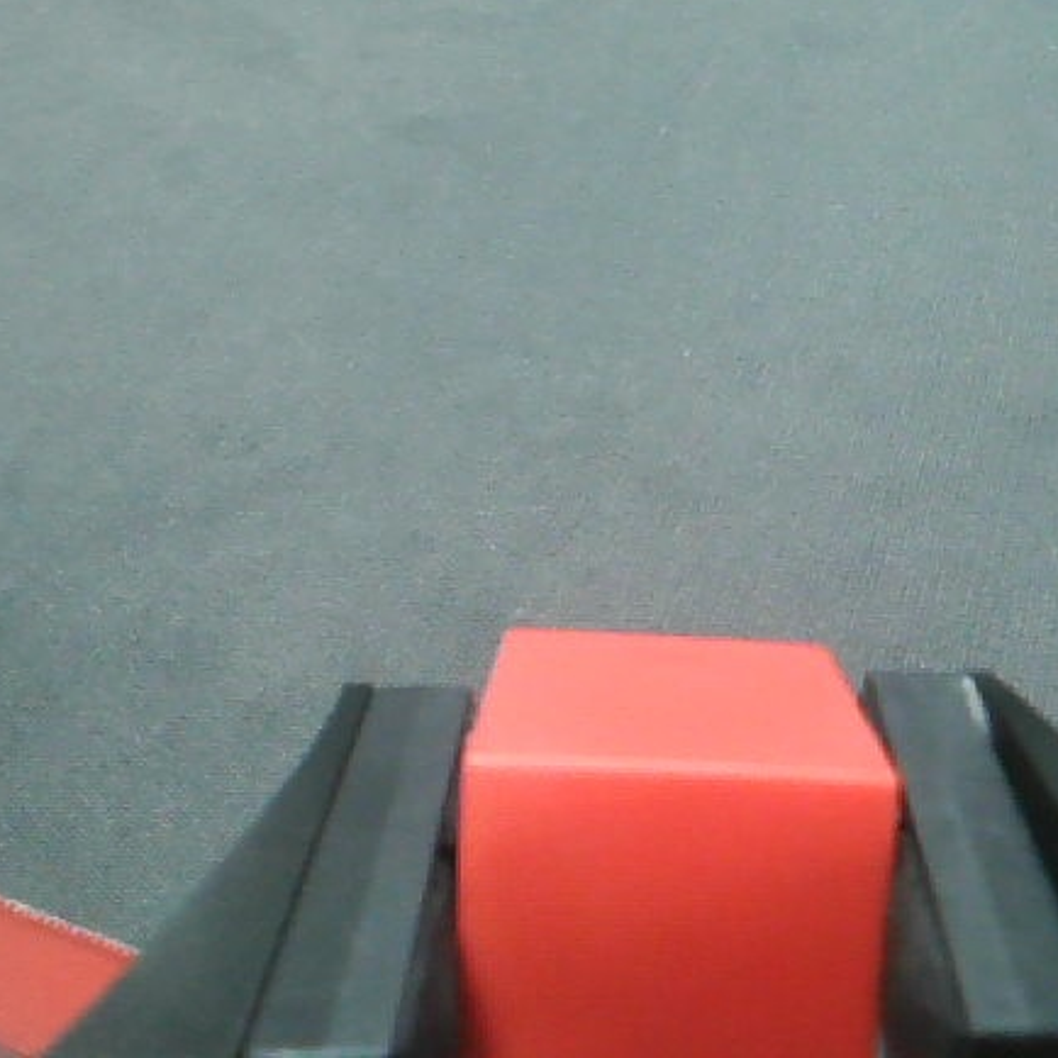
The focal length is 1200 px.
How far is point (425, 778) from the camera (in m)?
0.097
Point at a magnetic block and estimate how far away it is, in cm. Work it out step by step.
Position in the image: (678, 808)
Edge pixels: (459, 844), (893, 844)
Apparent size = 893 - 459 = 434 px
Physical size ≈ 3.4 cm
Distance from the camera = focal length × physical size / apparent size = 1200 × 3.4 / 434 = 9.4 cm
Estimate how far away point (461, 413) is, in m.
0.475
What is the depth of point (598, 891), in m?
0.094
